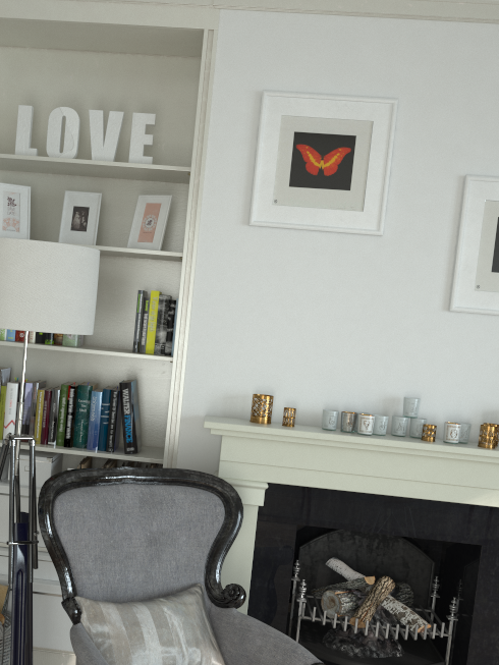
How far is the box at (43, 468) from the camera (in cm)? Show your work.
Edge pixels: (19, 468), (62, 468)
Real span ≈ 17.7 cm
Apparent span = 62 − 19 = 43 px
Focal length ≈ 900 px
Depth = focal length × real span / apparent span = 900 × 17.7 / 43 = 370.5 cm
